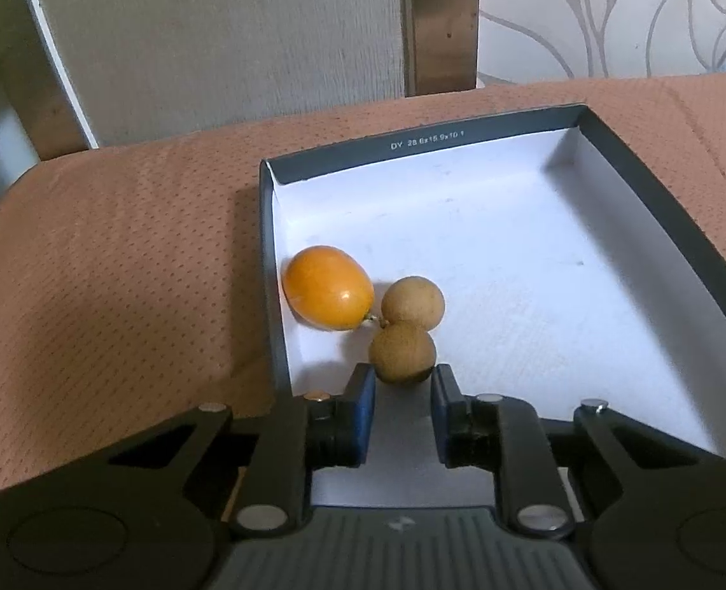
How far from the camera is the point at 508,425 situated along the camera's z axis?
9.1 cm

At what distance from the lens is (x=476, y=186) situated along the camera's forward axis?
9.43 inches

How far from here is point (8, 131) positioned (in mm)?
345

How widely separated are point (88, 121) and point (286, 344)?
12.31 inches

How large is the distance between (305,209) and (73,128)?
0.261 metres

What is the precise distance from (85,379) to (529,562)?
21.2cm

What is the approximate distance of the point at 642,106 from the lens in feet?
0.946

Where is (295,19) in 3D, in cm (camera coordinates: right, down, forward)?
(-5.4, -20.1, 30.7)

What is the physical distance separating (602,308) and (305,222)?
147mm

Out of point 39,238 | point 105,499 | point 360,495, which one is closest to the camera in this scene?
point 105,499

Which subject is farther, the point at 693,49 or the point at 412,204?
the point at 693,49

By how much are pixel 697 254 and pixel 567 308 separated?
0.205ft

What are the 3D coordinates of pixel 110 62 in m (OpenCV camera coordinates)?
(-0.203, -0.177, 0.303)

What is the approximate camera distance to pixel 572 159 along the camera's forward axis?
0.236 meters

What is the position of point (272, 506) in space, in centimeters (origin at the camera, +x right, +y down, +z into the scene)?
(-1.4, 3.2, 6.6)

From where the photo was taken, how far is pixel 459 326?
7.63 inches

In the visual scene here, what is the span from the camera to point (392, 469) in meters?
0.161

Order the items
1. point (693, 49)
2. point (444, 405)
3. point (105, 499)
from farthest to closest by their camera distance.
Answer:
point (693, 49)
point (444, 405)
point (105, 499)

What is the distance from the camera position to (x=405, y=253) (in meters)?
0.220

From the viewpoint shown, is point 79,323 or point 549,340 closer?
point 549,340

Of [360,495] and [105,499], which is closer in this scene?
[105,499]

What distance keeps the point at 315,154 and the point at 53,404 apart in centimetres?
17.7

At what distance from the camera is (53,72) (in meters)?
0.290
